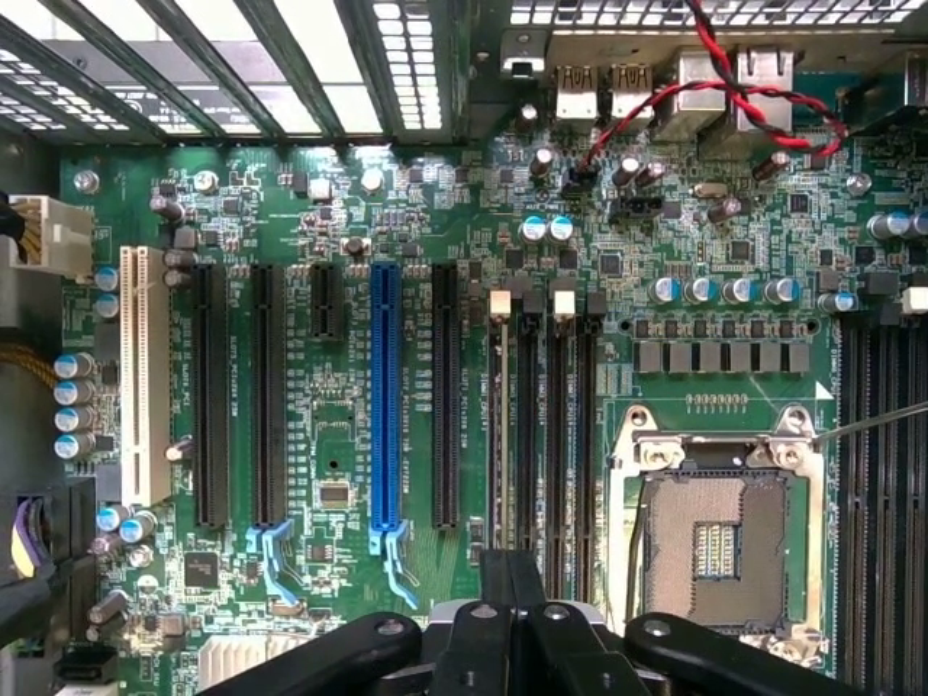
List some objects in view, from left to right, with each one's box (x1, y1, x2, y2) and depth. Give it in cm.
1. white plastic connector: [10, 196, 94, 278], 18.5 cm
2. silver cylindrical capacitor: [54, 380, 96, 406], 19.2 cm
3. silver cylindrical capacitor: [54, 406, 97, 434], 19.4 cm
4. silver cylindrical capacitor: [87, 590, 129, 625], 19.7 cm
5. silver cylindrical capacitor: [119, 510, 157, 544], 19.5 cm
6. white PCI slot: [120, 246, 171, 506], 18.7 cm
7. silver cylindrical capacitor: [149, 196, 184, 222], 19.2 cm
8. black PCIe slot: [191, 264, 229, 528], 19.5 cm
9. black PCIe slot: [251, 265, 287, 526], 19.5 cm
10. black PCIe slot: [432, 262, 461, 529], 19.6 cm
11. silver cylindrical capacitor: [529, 146, 555, 178], 19.1 cm
12. silver cylindrical capacitor: [612, 157, 641, 188], 18.9 cm
13. silver cylindrical capacitor: [635, 162, 666, 187], 18.9 cm
14. silver cylindrical capacitor: [683, 277, 716, 303], 19.3 cm
15. silver cylindrical capacitor: [706, 197, 741, 225], 19.0 cm
16. silver cylindrical capacitor: [722, 278, 753, 304], 19.3 cm
17. silver cylindrical capacitor: [751, 151, 790, 183], 18.8 cm
18. silver cylindrical capacitor: [763, 277, 800, 304], 19.3 cm
19. silver cylindrical capacitor: [816, 291, 858, 315], 19.3 cm
20. silver cylindrical capacitor: [867, 212, 911, 241], 19.5 cm

